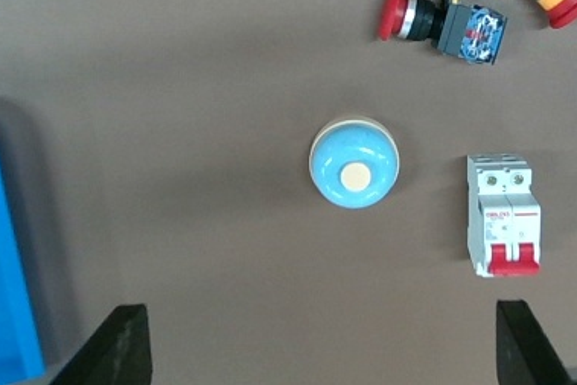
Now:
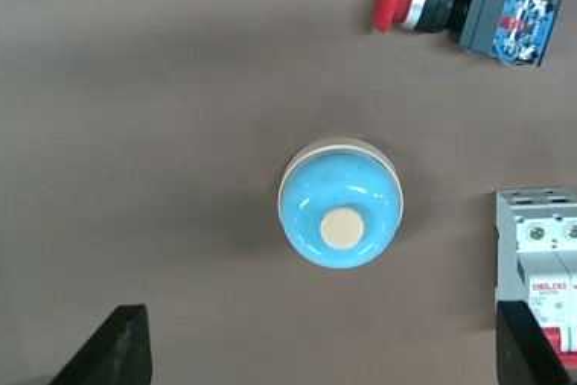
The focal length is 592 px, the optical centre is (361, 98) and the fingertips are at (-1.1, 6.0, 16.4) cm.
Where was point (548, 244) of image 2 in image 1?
[500, 188]
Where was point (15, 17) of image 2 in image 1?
[115, 25]
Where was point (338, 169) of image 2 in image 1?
[353, 136]
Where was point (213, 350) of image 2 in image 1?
[259, 272]
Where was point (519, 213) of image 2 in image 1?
[480, 167]
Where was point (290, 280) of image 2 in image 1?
[316, 218]
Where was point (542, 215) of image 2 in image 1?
[496, 168]
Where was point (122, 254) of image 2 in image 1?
[195, 201]
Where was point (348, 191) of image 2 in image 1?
[359, 152]
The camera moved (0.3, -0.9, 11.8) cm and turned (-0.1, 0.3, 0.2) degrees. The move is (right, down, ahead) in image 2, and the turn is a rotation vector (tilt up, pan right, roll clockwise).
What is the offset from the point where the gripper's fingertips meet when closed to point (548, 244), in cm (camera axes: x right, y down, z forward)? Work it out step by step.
In image 1: (500, 188)
Lens distortion: small
Corrected for the turn = (500, 188) rotated by (0.1, -0.3, -0.2) degrees = (497, 186)
Disparity in y = 186 − 244 = -58 px
Pixels from centre = 186 − 98 = 88 px
Depth = (focal length × move down − pixels from centre × move ahead) ÷ disparity = (592 × (-0.9) − 88 × 11.8) ÷ (-58) = (-532.8 − 1038.4) ÷ (-58) = -1571.2 ÷ (-58) = 27.1 cm
Right of the camera = (x − centre x) × depth ÷ focal length = (548 − 361) × 27.1 ÷ 592 = 8.6 cm
Down from the camera = (y − centre y) × depth ÷ focal length = (244 − 98) × 27.1 ÷ 592 = 6.7 cm
Offset = (right, down, depth) − fingertips = (8.6, 6.7, 27.1) − (-1.1, 6.0, 16.4) = (9.7, 0.7, 10.7) cm
Between the fingers? no
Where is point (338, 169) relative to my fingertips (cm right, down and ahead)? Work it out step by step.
In image 1: (353, 136)
Lens distortion: small
Corrected for the turn = (353, 136) rotated by (0.1, -0.3, -0.2) degrees = (350, 135)
Disparity in y = 135 − 169 = -34 px
Pixels from centre = 135 − 98 = 37 px
Depth = (focal length × move down − pixels from centre × move ahead) ÷ disparity = (592 × (-0.9) − 37 × 11.8) ÷ (-34) = (-532.8 − 436.6) ÷ (-34) = -969.4 ÷ (-34) = 28.5 cm
Right of the camera = (x − centre x) × depth ÷ focal length = (338 − 361) × 28.5 ÷ 592 = -1.1 cm
Down from the camera = (y − centre y) × depth ÷ focal length = (169 − 98) × 28.5 ÷ 592 = 3.4 cm
Offset = (right, down, depth) − fingertips = (-1.1, 3.4, 28.5) − (-1.1, 6.0, 16.4) = (0.0, -2.6, 12.1) cm
Between the fingers? no
